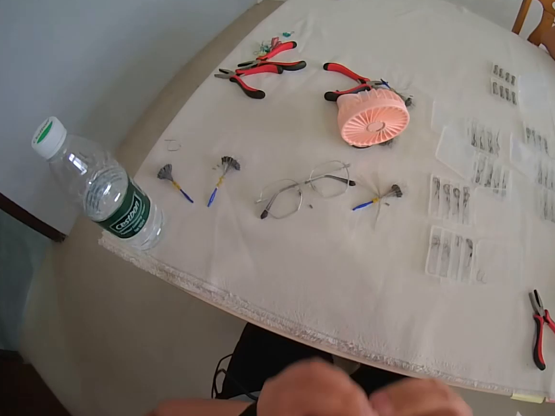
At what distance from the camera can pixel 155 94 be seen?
1594 mm

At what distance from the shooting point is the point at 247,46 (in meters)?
0.533

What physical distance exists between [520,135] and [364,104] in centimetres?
36.8

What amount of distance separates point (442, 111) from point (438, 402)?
17.95 inches

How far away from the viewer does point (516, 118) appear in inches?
16.60

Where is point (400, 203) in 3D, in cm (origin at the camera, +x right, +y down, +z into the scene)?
(16.1, -0.7, 36.5)

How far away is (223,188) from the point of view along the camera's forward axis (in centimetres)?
39.6

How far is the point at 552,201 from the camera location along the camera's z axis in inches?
13.45

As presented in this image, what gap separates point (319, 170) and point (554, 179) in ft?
1.470

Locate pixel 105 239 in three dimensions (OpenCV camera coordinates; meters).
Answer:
(-0.260, 0.041, 0.383)

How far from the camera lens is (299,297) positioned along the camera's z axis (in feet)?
1.090

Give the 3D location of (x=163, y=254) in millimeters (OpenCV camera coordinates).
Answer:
(-151, 57, 362)

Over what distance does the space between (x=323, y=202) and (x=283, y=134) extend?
12.3 cm

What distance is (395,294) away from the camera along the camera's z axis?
0.318 meters

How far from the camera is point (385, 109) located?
30.9 centimetres

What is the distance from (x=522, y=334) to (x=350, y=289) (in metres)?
0.263

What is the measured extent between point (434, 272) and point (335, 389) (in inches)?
10.10

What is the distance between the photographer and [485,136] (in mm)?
404
